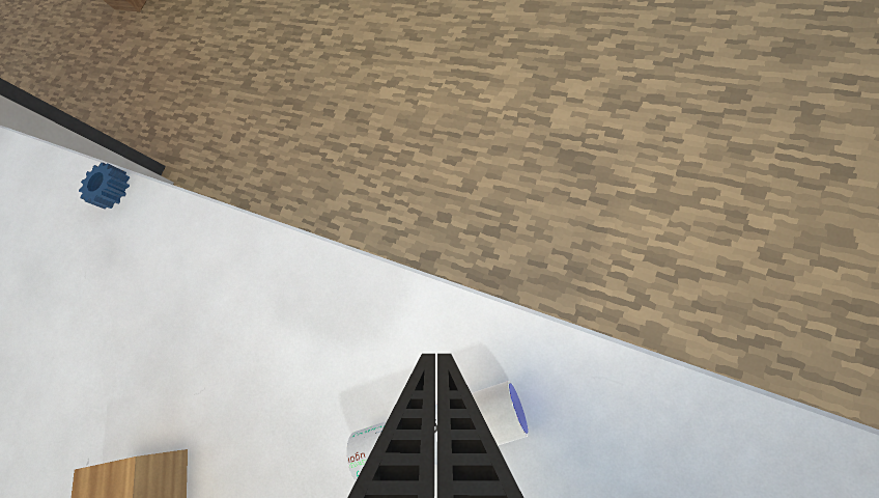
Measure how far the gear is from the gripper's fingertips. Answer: The gap is 27.2 cm.
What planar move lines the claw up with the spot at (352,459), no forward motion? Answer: The offset is 3.3 cm left and 5.1 cm down.
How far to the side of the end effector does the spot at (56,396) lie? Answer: Looks like 22.8 cm left.
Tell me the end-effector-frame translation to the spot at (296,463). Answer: Roughly 6.4 cm left, 7.7 cm down and 3.1 cm forward.
